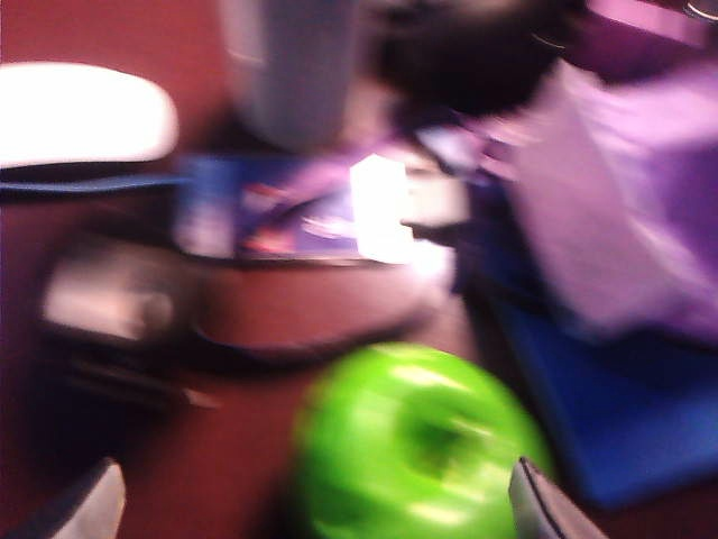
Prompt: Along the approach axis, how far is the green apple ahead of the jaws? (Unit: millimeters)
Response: ~44 mm

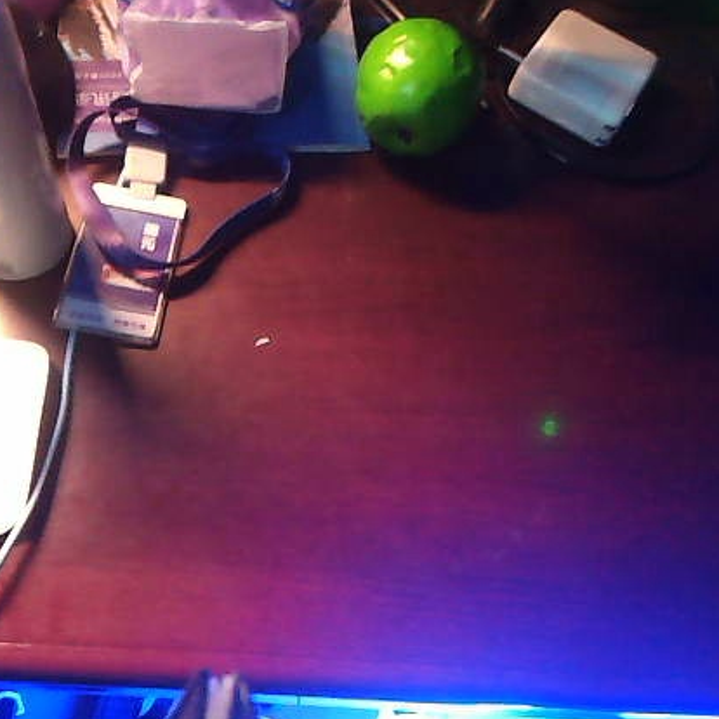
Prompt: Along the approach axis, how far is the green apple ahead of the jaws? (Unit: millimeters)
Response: ~442 mm

